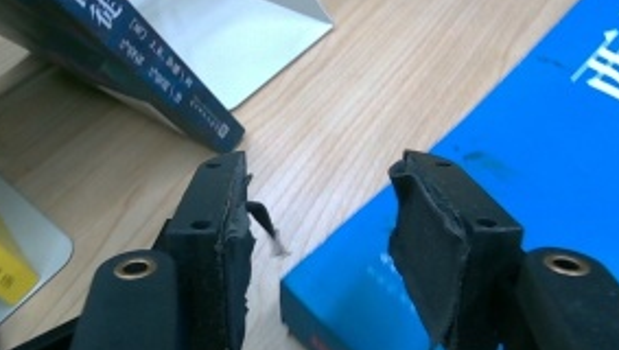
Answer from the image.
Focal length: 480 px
Q: For pixel (213,22) and pixel (517,318), whose distance to the camera is larger?
A: Pixel (213,22) is the more distant one.
Q: For pixel (329,38) and pixel (491,191), whose distance to the camera is larger?
A: Pixel (329,38) is the more distant one.
Q: What's the spatial distance between pixel (456,97) and pixel (287,117)? Use millimeters.
A: Around 77mm, point to point.
Q: Has pixel (388,71) got more than 100mm of space between it and the camera? True or false?
A: true
Q: Length of the straight line joining pixel (491,191) and pixel (329,38)? Use millimeters.
A: 142mm
Q: Camera-to-pixel (287,117) range? Use millimeters.
A: The camera is 223mm from pixel (287,117).
Q: How far into the scene is pixel (456,97), counting from the camera? Use millimeters.
A: Depth: 220mm.
